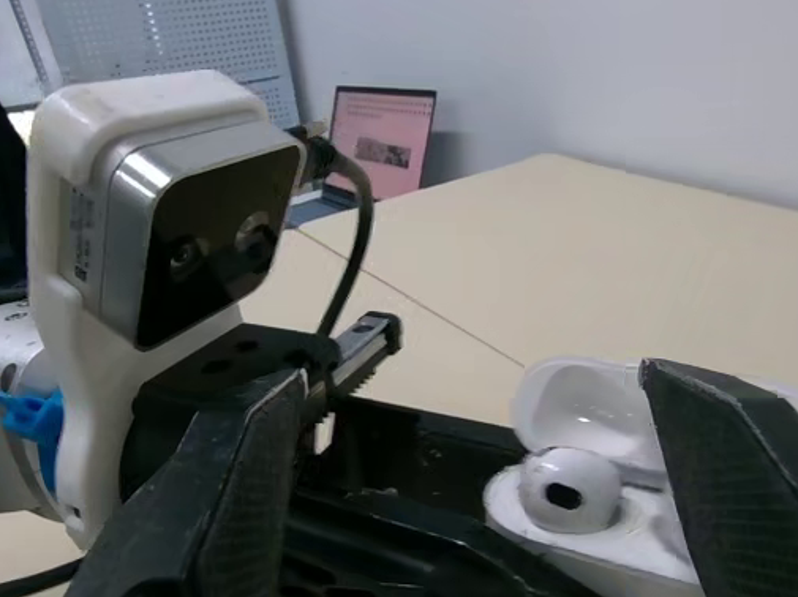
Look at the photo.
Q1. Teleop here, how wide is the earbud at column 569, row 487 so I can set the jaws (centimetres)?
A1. roughly 1.5 centimetres

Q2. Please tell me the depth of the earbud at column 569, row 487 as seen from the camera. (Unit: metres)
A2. It's about 0.096 metres away.

